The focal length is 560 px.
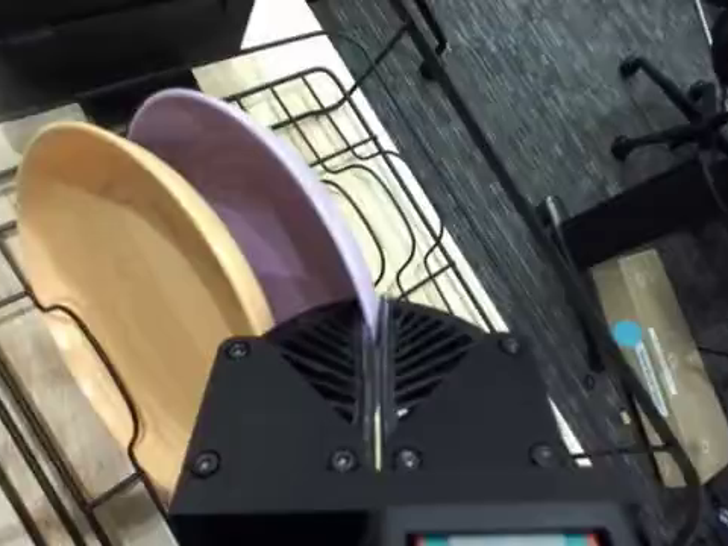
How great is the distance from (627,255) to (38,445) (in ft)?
5.687

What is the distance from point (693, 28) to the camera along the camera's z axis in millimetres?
2370

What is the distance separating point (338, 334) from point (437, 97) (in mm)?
1582

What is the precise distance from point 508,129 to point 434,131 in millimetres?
268

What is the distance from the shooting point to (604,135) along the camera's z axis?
188.3 centimetres

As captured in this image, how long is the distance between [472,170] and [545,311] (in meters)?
0.460

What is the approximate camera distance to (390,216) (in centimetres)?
42.1

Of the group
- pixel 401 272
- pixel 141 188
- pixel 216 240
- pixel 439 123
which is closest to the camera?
pixel 216 240

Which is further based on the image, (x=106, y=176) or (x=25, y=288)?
(x=25, y=288)

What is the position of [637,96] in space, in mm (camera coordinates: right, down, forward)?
(1013, -655, 2034)

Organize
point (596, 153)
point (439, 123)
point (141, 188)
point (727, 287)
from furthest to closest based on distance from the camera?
point (727, 287), point (596, 153), point (439, 123), point (141, 188)

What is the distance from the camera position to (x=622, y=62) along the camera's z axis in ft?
6.703

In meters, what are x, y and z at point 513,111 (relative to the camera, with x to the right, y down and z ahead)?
(0.470, -0.509, 1.735)

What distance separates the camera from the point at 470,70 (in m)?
1.705

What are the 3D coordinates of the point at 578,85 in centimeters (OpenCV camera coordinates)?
(74.4, -65.1, 190.7)

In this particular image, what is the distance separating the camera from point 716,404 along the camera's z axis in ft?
5.646

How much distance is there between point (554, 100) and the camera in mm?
1829

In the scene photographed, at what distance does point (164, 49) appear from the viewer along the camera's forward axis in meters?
0.315

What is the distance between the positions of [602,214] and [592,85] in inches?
28.51

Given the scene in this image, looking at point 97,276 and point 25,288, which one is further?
point 25,288

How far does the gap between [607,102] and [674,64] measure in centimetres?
52.5

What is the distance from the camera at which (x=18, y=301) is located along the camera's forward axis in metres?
0.303
